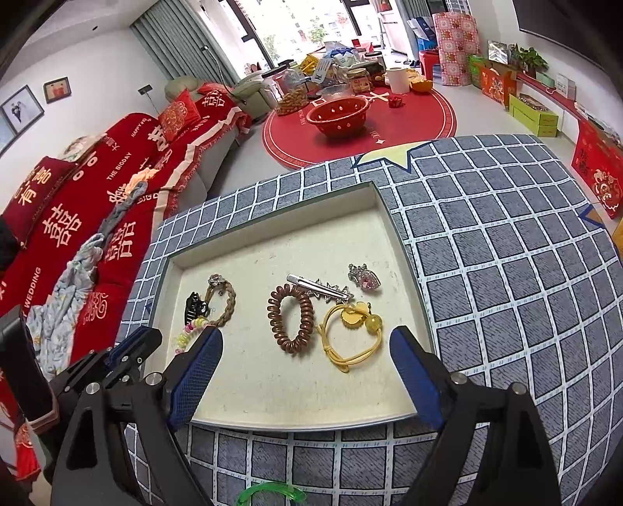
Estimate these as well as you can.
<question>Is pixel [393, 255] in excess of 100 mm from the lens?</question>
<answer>Yep.</answer>
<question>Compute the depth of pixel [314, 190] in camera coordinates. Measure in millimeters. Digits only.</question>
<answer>311</answer>
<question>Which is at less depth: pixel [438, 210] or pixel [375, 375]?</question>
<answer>pixel [375, 375]</answer>
